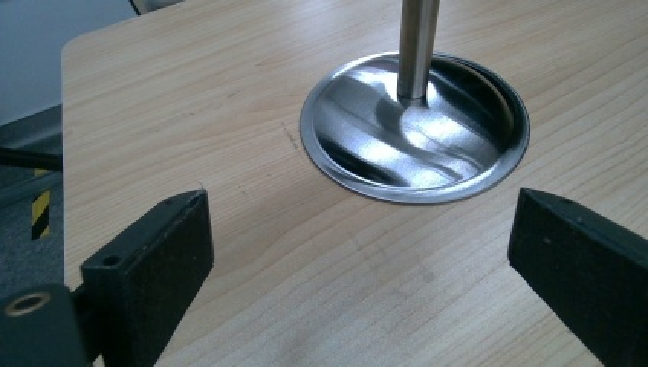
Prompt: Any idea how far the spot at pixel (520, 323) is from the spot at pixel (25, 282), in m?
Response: They're about 1.136 m apart.

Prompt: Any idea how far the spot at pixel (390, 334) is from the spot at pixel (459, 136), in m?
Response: They're about 0.120 m apart.

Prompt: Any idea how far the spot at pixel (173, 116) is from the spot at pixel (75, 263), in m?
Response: They're about 0.120 m apart.

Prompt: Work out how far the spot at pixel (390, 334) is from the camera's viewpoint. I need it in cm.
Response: 14.1 cm, roughly.

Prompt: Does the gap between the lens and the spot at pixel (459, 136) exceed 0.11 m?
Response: Yes.

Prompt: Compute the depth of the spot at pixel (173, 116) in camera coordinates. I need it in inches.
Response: I'd estimate 9.9 in.

